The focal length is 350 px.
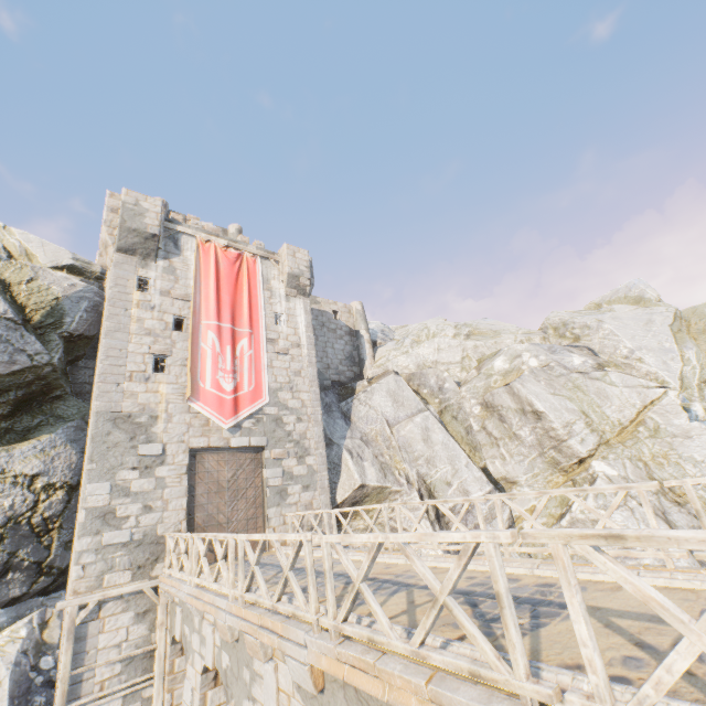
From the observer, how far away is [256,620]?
578 cm

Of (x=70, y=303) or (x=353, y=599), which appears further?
(x=70, y=303)

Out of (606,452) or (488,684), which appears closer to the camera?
(488,684)

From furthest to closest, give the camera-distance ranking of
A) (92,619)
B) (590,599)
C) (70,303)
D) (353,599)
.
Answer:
(70,303)
(92,619)
(590,599)
(353,599)

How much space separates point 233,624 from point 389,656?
165 inches

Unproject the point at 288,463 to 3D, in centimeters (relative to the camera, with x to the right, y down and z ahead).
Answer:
(-279, 480, 1527)

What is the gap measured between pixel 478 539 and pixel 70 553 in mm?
14451

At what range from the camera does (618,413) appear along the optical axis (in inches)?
685

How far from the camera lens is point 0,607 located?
10148mm

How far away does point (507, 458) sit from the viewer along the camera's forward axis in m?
18.8

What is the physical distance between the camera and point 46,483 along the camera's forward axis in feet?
37.7

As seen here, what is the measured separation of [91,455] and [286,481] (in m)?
6.99

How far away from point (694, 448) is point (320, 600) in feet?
58.6

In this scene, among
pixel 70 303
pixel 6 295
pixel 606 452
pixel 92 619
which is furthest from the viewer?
pixel 606 452

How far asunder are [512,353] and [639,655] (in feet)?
67.7

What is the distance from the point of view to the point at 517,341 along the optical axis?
2438cm

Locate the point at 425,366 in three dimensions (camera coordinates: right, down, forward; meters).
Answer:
(4.94, 0.94, 24.16)

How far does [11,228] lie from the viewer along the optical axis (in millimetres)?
16109

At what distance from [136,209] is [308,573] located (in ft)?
52.0

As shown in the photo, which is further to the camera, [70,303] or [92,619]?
[70,303]

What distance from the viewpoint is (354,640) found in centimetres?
441

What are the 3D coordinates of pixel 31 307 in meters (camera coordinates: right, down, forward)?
(-12.33, -1.76, 13.54)

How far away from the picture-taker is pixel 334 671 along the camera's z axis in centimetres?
413
